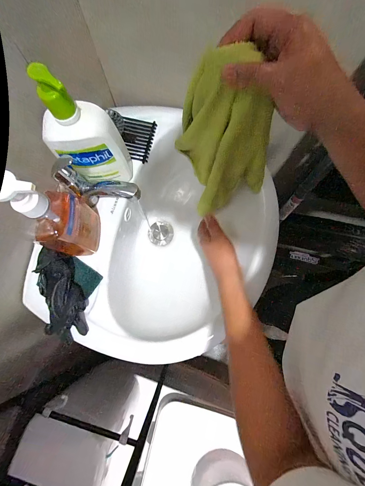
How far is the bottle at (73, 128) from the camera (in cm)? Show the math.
Opposite edges: (30, 62), (130, 180)
True span ≈ 22.0 cm
Span in pixels = √((130 - 30)² + (180 - 62)²) = 155 px
Focal length ≈ 220 px
Distance from the camera = focal length × true span / span in pixels = 220 × 22.0 / 155 = 31.2 cm
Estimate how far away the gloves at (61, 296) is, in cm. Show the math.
Opposite edges: (52, 250), (69, 343)
True span ≈ 15.2 cm
Span in pixels = √((69 - 52)² + (343 - 250)²) = 95 px
Distance from the camera = focal length × true span / span in pixels = 220 × 15.2 / 95 = 35.2 cm
